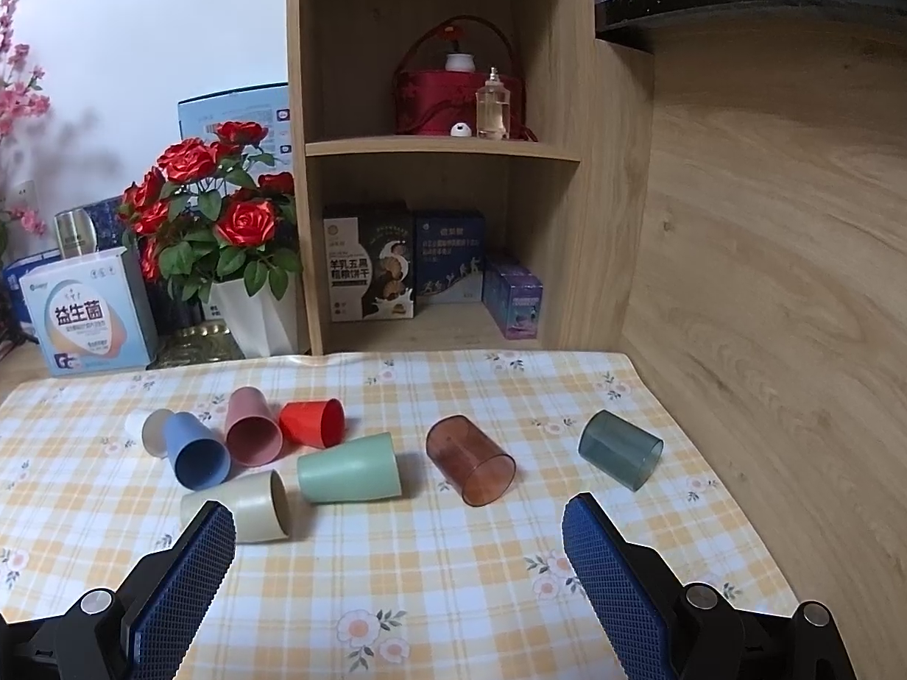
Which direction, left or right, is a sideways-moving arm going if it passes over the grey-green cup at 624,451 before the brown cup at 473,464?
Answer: left
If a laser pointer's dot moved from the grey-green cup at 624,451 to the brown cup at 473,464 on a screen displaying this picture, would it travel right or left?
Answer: left
